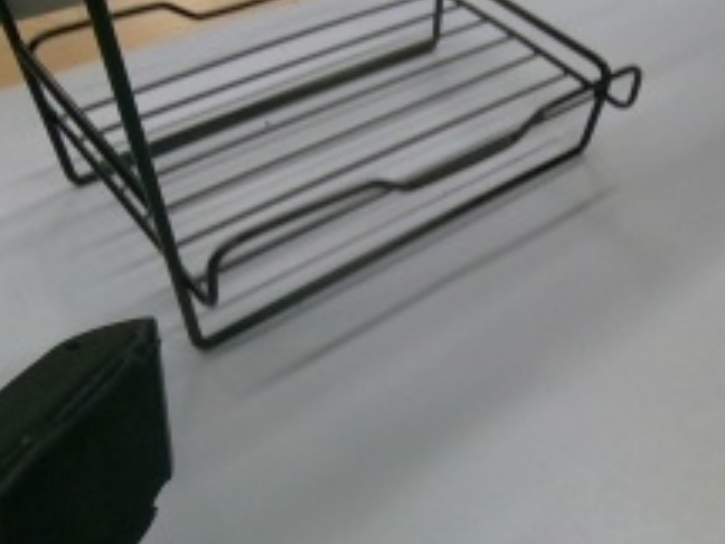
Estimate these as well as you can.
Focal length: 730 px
Operator: What is the depth value of the spot at pixel (132, 38), in m? Format: JSON
Robot: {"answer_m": 0.424}
Operator: Which one is less deep in the scene, the spot at pixel (169, 45) or the spot at pixel (229, 233)? Format: JSON
Robot: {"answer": "spot at pixel (229, 233)"}
Operator: The spot at pixel (31, 498) vs the spot at pixel (206, 156): is the first one nearer the camera? Format: JSON
Robot: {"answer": true}
Operator: please estimate depth for the spot at pixel (471, 183)
Give it in m. Format: JSON
Robot: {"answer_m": 0.315}
Operator: Is it more than 0.44 metres from the camera to the spot at pixel (699, 250)? Format: JSON
Robot: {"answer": false}
Operator: How far is the spot at pixel (471, 183) away from the spot at pixel (169, 45), in m? Format: JSON
Robot: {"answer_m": 0.180}
Operator: What's the as-the-crow-flies distance from the spot at pixel (132, 38) to the spot at pixel (229, 233), in m? Format: JSON
Robot: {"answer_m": 0.192}
